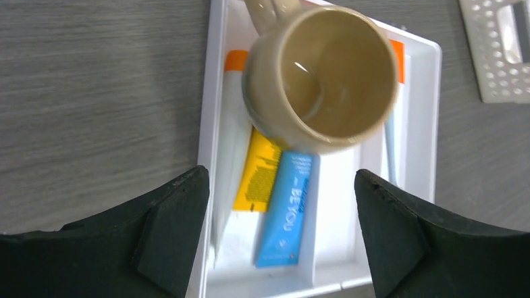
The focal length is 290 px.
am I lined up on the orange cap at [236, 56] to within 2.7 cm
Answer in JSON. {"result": false}
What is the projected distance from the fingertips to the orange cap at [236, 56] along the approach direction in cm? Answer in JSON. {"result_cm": 12.3}
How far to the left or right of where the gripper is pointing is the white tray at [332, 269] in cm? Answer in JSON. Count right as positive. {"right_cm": 5.2}
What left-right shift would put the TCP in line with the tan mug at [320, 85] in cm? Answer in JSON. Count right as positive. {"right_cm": 3.2}
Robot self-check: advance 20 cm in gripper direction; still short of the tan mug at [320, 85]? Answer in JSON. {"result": false}
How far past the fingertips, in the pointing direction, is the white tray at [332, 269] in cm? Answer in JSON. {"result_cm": 0.8}
